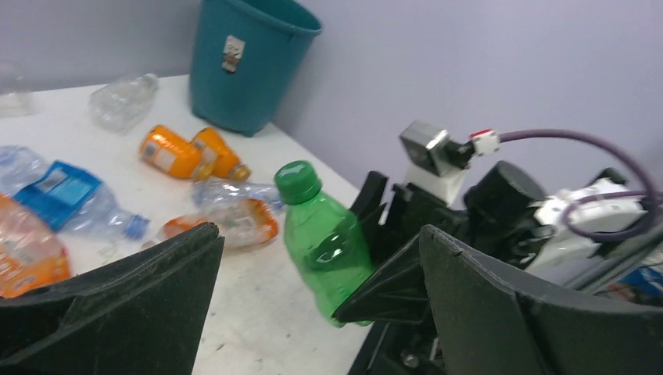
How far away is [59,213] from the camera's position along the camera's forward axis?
0.428m

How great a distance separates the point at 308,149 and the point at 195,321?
0.816m

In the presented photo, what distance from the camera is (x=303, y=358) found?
0.460 metres

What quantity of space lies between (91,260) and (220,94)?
0.393m

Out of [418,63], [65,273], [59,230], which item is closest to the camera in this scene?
[65,273]

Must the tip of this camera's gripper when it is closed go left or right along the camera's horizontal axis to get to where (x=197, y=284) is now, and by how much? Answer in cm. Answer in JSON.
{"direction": "left", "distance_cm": 4.3}

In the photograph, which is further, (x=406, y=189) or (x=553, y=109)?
(x=553, y=109)

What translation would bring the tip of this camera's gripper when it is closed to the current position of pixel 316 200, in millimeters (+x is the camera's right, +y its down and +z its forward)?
(-4, -11, 94)

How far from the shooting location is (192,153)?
1.885 feet

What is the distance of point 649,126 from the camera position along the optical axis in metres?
0.604

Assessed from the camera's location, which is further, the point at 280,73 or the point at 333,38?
the point at 333,38

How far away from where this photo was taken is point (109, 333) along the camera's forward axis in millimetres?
75

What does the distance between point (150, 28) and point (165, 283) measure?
0.775 meters

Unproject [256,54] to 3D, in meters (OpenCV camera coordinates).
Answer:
(-0.136, -0.255, 0.624)

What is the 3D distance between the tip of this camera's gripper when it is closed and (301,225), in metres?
0.095

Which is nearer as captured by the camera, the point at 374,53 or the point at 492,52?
the point at 492,52

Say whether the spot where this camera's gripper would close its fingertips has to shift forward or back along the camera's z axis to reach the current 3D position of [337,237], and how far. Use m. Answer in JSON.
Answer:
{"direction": "forward", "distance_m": 0.098}

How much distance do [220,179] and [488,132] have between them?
1.604 ft

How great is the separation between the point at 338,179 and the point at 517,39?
46.5 cm

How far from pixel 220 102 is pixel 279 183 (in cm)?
53.0

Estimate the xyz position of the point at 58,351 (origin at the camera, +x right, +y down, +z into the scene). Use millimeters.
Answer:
(-50, 30, 62)

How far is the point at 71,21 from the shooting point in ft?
1.862

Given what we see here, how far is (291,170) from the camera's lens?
235 millimetres

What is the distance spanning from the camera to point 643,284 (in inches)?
45.97

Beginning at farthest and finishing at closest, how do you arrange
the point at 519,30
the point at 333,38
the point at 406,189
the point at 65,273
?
the point at 333,38 > the point at 519,30 > the point at 65,273 > the point at 406,189

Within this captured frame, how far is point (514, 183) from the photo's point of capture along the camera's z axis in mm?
305

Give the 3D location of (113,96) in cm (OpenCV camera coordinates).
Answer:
(-37.7, -16.6, 58.5)
